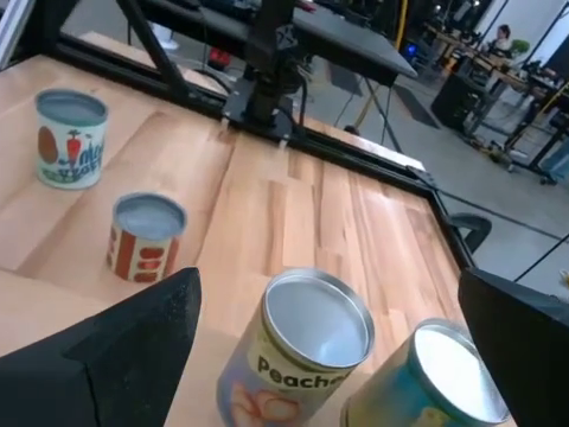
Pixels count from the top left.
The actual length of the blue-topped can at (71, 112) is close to 10 cm.
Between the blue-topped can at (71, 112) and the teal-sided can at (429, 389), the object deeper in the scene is the blue-topped can.
